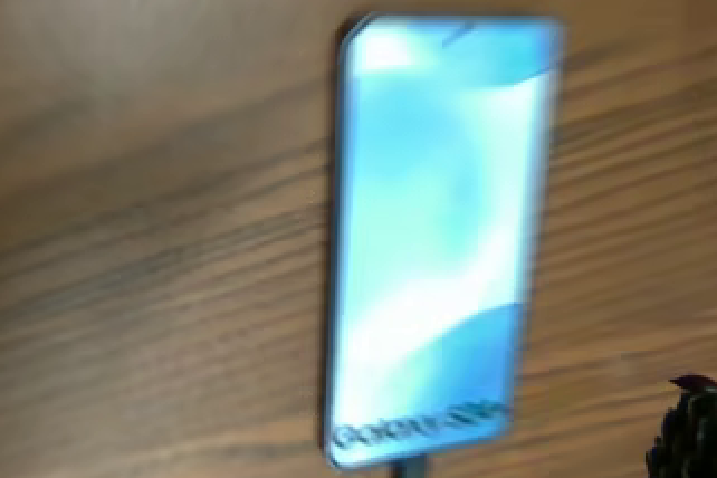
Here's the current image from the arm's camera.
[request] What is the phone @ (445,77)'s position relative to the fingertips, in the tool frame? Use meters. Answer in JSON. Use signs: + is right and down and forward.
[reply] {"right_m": 0.057, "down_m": -0.002, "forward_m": 0.148}
